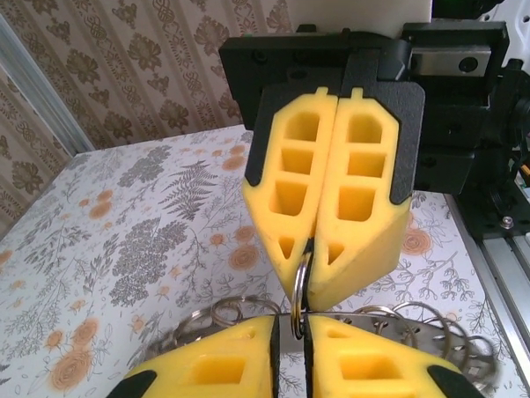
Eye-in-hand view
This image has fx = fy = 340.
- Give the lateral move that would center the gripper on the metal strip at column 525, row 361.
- 19.5 cm right
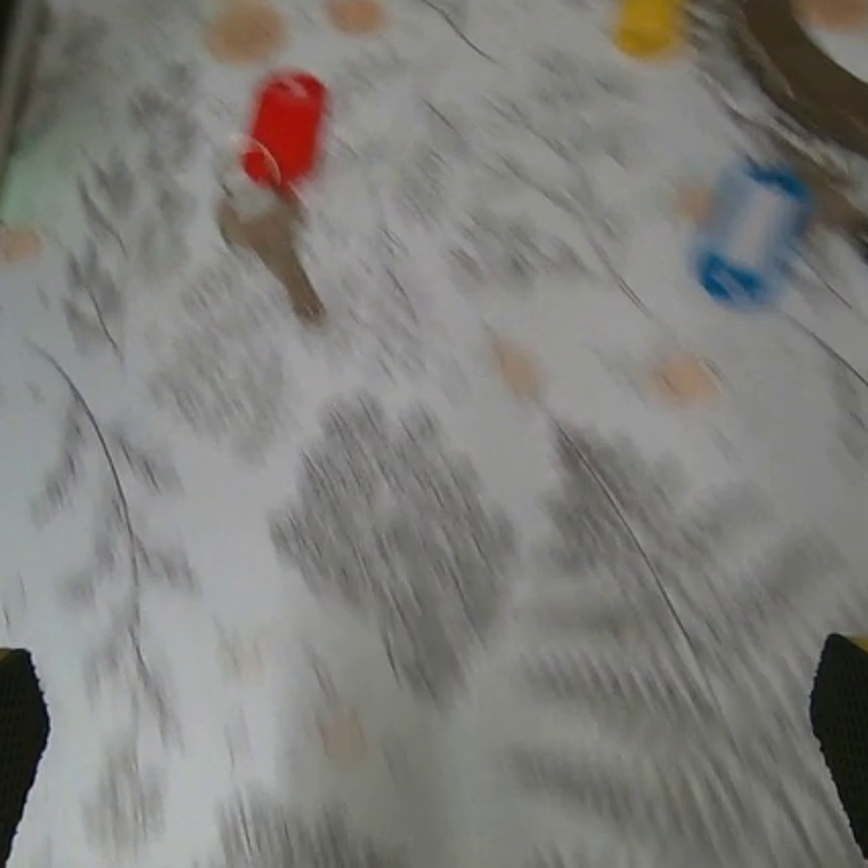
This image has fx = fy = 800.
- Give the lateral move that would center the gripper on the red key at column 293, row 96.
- 4.0 cm left
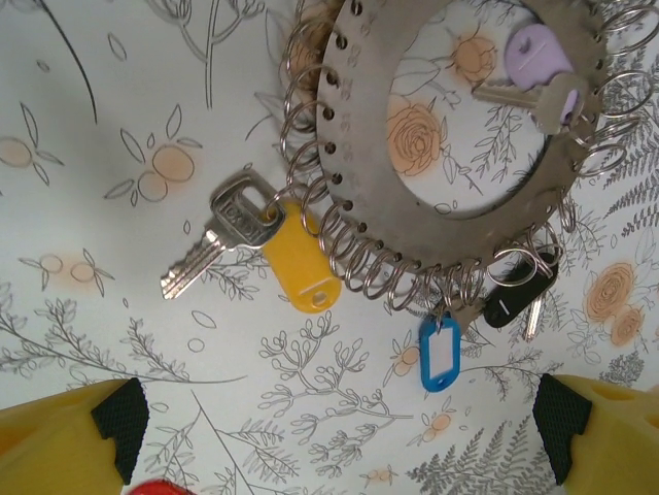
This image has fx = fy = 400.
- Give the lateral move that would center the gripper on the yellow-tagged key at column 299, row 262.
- 1.5 cm left
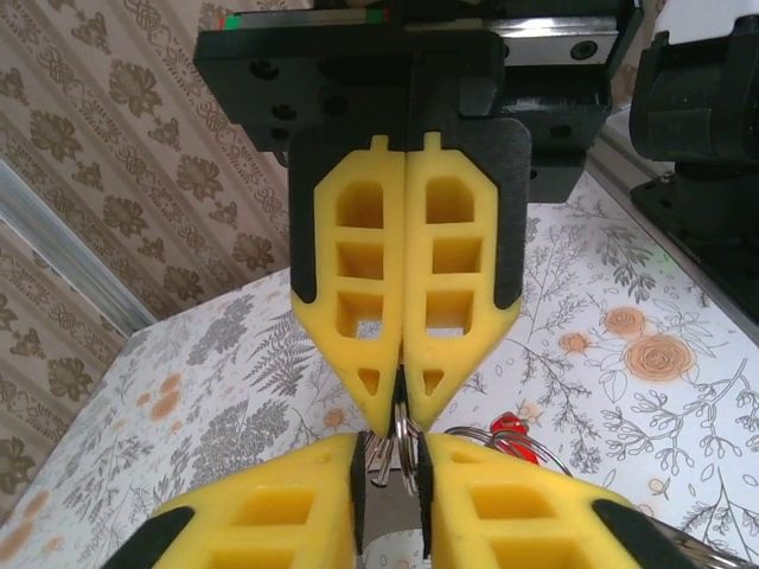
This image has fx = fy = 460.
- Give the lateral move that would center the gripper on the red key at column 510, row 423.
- 8.3 cm right
